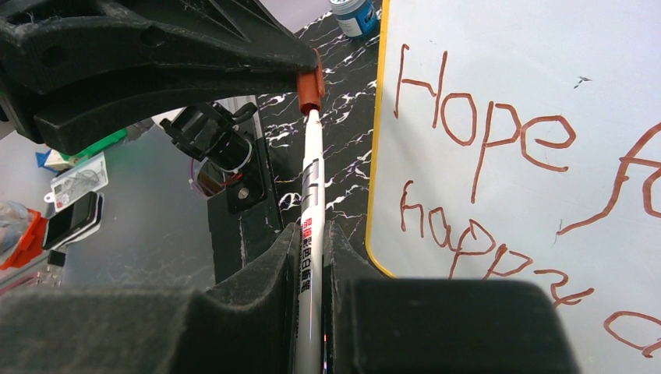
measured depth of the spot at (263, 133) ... 59 centimetres.
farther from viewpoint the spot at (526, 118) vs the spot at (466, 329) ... The spot at (526, 118).
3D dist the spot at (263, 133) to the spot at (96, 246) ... 41 centimetres.
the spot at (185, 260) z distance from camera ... 53 centimetres.
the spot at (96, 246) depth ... 66 centimetres.
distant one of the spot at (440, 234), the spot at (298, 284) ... The spot at (440, 234).
